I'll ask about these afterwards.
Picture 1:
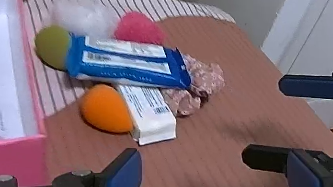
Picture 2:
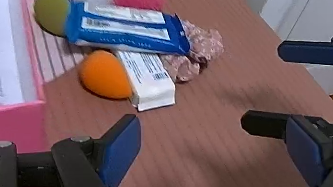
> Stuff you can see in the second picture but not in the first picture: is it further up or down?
Down
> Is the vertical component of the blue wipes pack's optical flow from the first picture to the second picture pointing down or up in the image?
Up
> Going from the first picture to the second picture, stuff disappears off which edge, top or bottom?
Top
